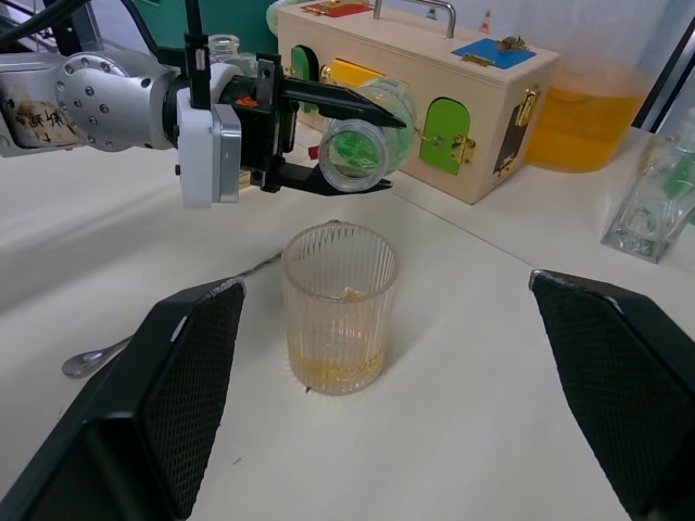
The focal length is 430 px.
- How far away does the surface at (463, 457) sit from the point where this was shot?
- The depth of the surface at (463, 457) is 25.2 centimetres.
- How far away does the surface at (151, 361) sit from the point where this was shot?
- The depth of the surface at (151, 361) is 6.3 centimetres.
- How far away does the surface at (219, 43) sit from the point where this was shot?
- The depth of the surface at (219, 43) is 38.1 centimetres.
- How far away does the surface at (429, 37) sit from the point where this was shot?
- The depth of the surface at (429, 37) is 44.8 centimetres.
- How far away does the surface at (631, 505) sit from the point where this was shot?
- The depth of the surface at (631, 505) is 7.0 centimetres.
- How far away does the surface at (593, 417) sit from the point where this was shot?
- The depth of the surface at (593, 417) is 7.9 centimetres.
